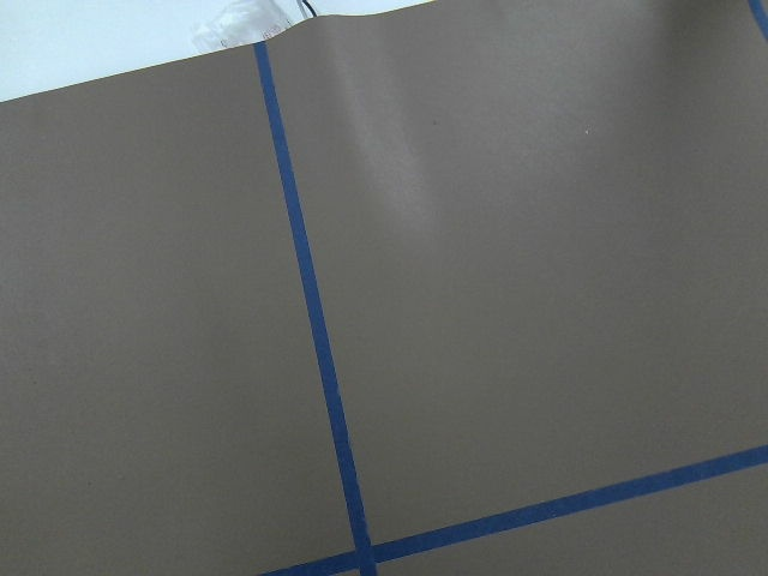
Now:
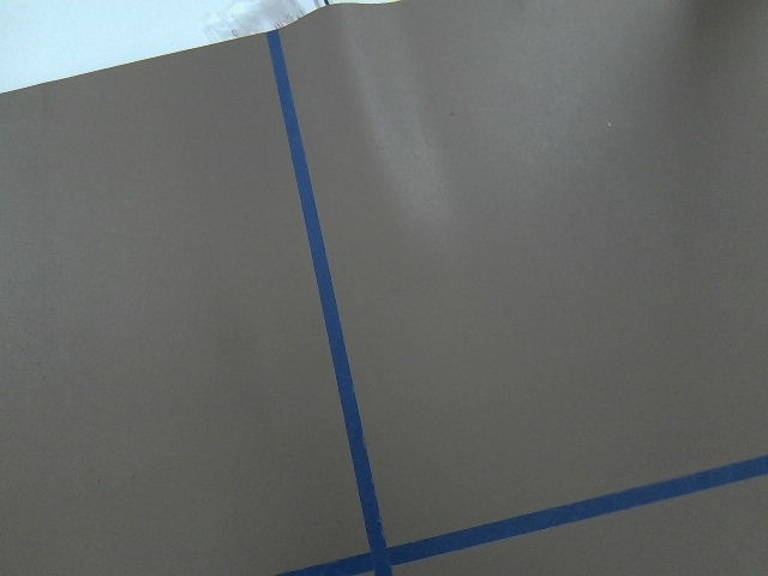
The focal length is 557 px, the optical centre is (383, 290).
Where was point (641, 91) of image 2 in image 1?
[618, 100]
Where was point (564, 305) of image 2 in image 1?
[543, 308]
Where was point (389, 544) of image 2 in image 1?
[373, 542]
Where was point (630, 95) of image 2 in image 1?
[607, 103]
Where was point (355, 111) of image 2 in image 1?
[341, 120]
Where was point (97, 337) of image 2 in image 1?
[88, 342]
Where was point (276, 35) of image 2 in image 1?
[263, 46]
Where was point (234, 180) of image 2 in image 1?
[222, 188]
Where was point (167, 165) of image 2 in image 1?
[156, 173]
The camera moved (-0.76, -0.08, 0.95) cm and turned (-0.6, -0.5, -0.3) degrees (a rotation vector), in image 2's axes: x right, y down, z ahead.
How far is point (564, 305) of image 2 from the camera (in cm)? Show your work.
Match in image 1: (543, 308)
Lens distortion: small
Without the rotation = (543, 308) rotated by (0.6, 0.5, 0.3) degrees = (548, 303)
Parallax in x = 548 - 564 = -16 px
Pixels from centre = 548 - 383 = 165 px
Depth = (focal length * move right - pixels from centre * move ahead) / parallax = (557 * (-0.76) - 165 * 0.95) / (-16) = (-423.32 - 156.75) / (-16) = -580.07 / (-16) = 36.3 cm
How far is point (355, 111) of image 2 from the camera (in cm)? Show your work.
Match in image 1: (341, 120)
Lens distortion: small
Without the rotation = (341, 120) rotated by (0.6, 0.5, 0.3) degrees = (347, 114)
Parallax in x = 347 - 355 = -8 px, too small to triangulate
Depth by eye ≈ 42.1 cm
